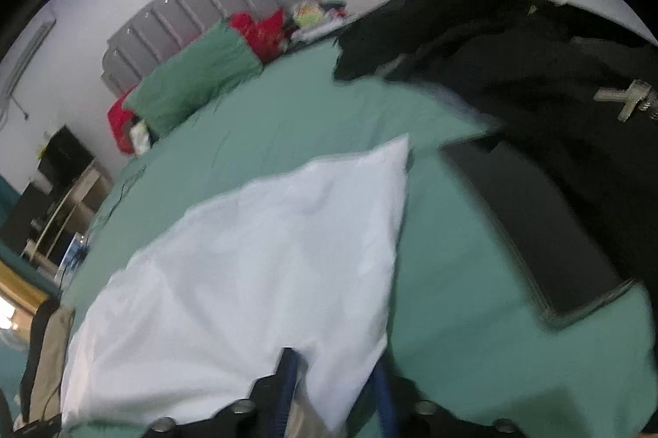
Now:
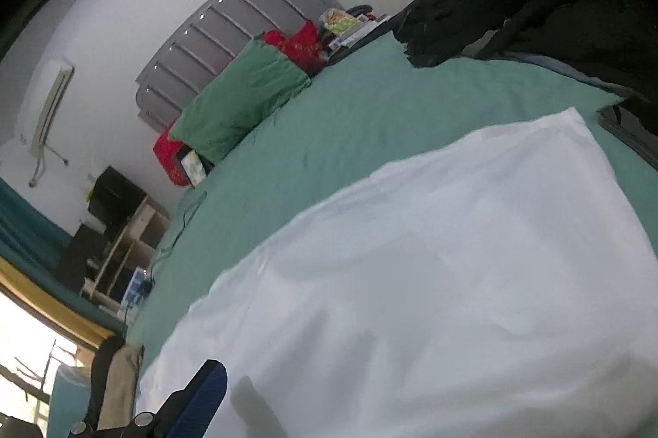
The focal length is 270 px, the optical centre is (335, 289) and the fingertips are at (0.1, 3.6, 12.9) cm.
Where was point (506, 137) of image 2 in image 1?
[336, 167]
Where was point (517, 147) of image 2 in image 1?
[338, 178]
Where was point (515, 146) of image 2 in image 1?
[337, 176]
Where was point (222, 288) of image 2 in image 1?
[133, 266]
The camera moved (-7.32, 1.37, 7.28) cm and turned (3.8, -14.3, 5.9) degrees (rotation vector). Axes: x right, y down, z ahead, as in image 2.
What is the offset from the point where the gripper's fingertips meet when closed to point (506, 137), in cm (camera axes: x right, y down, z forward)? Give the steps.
In image 1: (336, 167)
Lens distortion: too large to triangulate
Depth by eye ~ 13.2 cm
Right of the camera ~ 11.5 cm
Down from the camera ~ -10.2 cm
Offset = (right, down, depth) - fingertips = (11.5, -10.2, 13.2) - (0.1, 3.6, 12.9) = (11.4, -13.8, 0.3) cm
If I closed now, would that point be between the fingertips? no
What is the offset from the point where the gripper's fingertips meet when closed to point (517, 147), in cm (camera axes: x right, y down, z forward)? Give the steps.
In image 1: (338, 178)
Lens distortion: too large to triangulate
Depth by eye ~ 12.4 cm
Right of the camera ~ 11.6 cm
Down from the camera ~ -9.0 cm
Offset = (right, down, depth) - fingertips = (11.6, -9.0, 12.4) - (0.1, 3.6, 12.9) = (11.5, -12.6, -0.5) cm
If I closed now, would that point be between the fingertips? no
